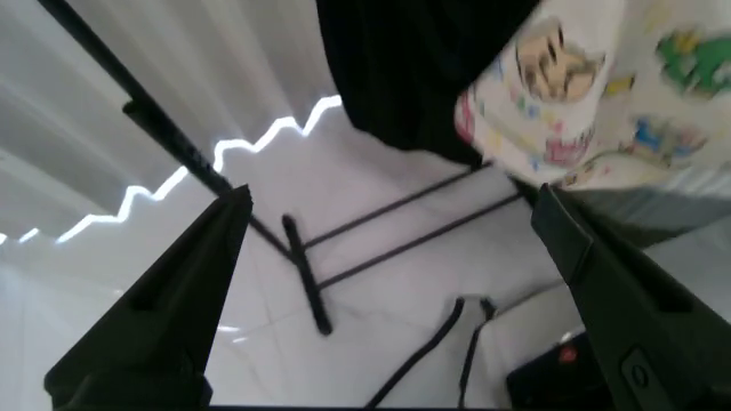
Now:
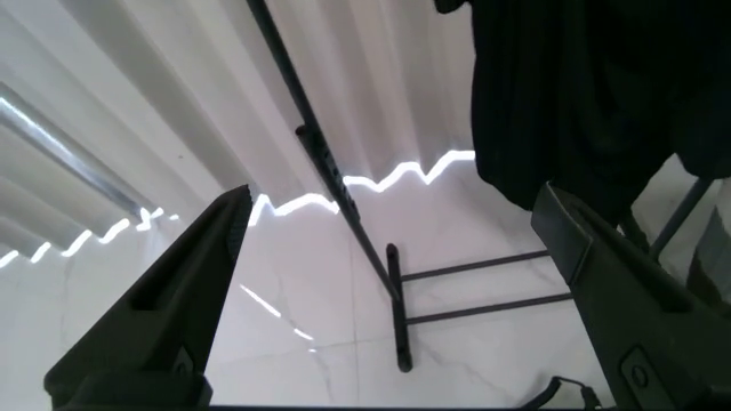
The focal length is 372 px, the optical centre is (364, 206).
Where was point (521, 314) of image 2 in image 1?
[421, 250]
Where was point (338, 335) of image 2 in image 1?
[251, 320]
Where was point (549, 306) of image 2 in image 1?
[444, 237]
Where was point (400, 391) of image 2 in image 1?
[327, 356]
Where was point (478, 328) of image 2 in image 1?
[385, 274]
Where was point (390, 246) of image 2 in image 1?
[284, 216]
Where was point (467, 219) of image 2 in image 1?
[355, 173]
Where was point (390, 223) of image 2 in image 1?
[279, 194]
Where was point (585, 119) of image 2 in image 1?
[429, 48]
